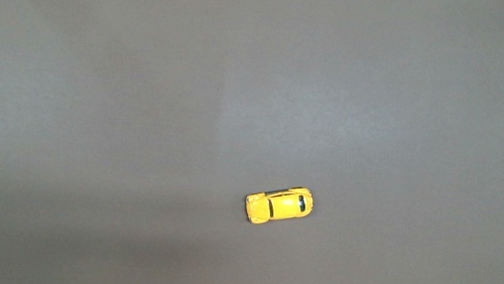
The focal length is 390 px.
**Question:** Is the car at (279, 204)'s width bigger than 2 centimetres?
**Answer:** yes

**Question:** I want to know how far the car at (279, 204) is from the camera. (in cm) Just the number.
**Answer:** 60.2

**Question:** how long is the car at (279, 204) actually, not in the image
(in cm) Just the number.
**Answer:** 10.5

